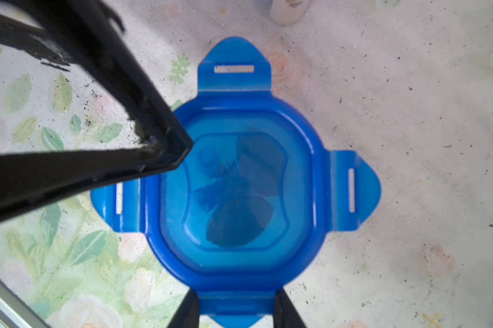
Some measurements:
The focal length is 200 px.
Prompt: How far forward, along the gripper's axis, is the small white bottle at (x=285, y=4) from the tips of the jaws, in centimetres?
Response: 20.5 centimeters

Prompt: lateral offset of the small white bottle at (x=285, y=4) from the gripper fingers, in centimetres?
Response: 5.1 centimeters to the right

